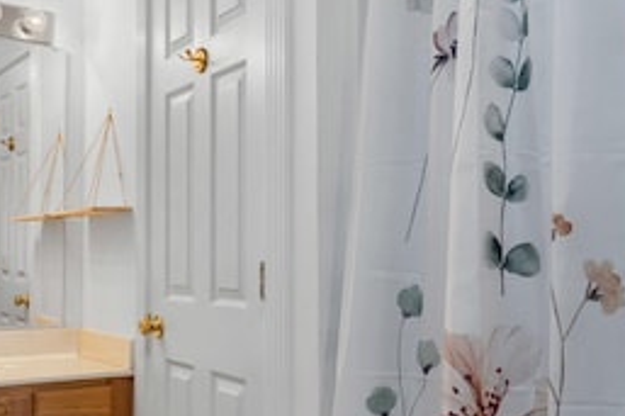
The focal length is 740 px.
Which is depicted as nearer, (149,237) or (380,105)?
(380,105)

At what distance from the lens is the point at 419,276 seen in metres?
1.48

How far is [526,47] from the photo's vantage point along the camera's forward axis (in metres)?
1.33

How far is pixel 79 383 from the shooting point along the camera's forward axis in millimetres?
2348

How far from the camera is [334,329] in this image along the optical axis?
1.64 meters

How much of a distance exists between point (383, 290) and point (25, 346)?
181 cm

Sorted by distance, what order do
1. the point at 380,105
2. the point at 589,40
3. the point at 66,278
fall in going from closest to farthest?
the point at 589,40 → the point at 380,105 → the point at 66,278

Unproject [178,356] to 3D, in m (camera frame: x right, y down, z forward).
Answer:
(-0.40, 0.45, 2.19)

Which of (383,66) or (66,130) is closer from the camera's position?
(383,66)

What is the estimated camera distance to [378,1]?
155 cm

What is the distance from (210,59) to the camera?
2.08 m

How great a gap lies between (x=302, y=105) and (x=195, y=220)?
0.59 m

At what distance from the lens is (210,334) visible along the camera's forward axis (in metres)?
2.03

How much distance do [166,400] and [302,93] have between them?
110cm

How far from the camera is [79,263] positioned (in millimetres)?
2866

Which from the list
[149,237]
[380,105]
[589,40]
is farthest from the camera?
[149,237]

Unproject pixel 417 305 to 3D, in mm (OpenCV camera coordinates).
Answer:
(212, 199, 1469)

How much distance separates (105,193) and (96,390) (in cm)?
70

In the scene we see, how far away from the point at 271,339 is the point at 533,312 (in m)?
0.69

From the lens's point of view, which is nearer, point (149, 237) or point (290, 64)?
point (290, 64)

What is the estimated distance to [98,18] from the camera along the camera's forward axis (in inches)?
112

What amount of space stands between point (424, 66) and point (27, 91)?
186 centimetres

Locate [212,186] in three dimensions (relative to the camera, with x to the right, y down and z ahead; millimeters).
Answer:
(-273, -55, 2058)
